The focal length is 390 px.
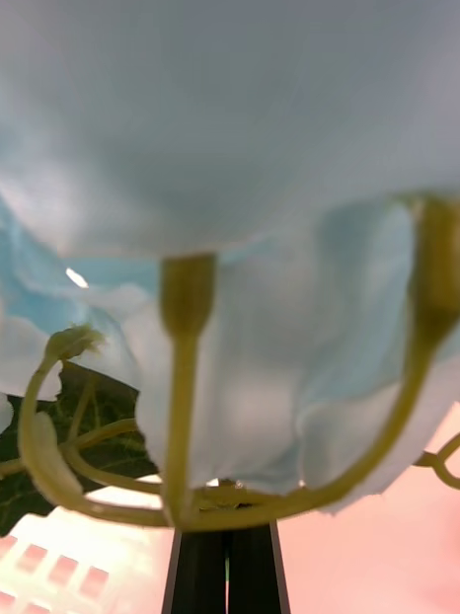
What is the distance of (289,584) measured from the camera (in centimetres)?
30.9

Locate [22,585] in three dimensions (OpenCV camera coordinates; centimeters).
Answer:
(-14.5, 19.5, 26.8)

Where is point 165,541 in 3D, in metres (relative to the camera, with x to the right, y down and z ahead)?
(-0.051, 0.183, 0.300)

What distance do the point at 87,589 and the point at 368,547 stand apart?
8.39 inches

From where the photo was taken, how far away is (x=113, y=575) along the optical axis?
291 mm

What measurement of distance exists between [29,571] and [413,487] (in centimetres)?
29.1

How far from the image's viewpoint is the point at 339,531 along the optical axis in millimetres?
301

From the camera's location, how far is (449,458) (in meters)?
0.29

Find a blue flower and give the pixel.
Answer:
[241, 138]

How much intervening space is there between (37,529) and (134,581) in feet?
0.29

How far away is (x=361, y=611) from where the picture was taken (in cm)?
30.7

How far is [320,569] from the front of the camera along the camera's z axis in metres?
0.30

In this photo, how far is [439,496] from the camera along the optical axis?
0.29 metres

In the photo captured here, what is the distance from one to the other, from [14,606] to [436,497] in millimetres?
306

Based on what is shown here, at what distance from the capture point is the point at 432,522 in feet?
0.96
